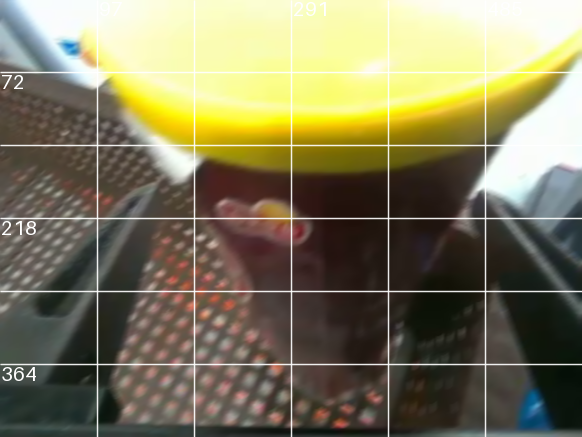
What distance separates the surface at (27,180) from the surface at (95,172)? 90mm
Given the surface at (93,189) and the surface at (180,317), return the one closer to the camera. The surface at (180,317)
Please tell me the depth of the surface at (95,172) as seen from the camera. 330mm
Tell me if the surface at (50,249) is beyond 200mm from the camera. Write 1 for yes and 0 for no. 1
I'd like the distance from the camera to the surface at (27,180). 367mm
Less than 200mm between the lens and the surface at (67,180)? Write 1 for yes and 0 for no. 0
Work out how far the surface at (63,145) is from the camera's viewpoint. 324mm
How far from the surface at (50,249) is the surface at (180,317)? 133mm
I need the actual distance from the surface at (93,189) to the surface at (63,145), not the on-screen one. 45mm
